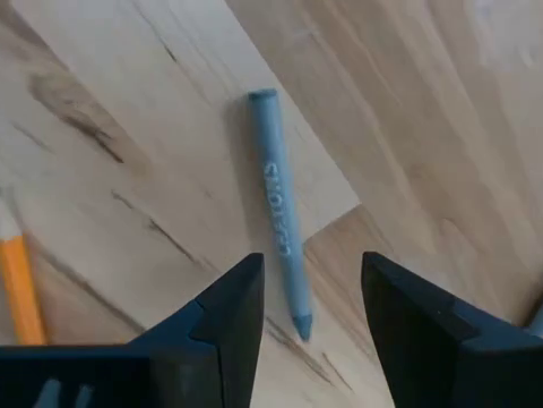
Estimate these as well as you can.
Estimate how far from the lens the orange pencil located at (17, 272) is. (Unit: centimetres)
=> 11.6
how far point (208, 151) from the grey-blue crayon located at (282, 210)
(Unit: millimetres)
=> 29
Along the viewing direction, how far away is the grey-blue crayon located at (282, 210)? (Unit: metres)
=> 0.115
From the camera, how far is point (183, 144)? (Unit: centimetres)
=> 10.8
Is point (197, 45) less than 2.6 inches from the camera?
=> No
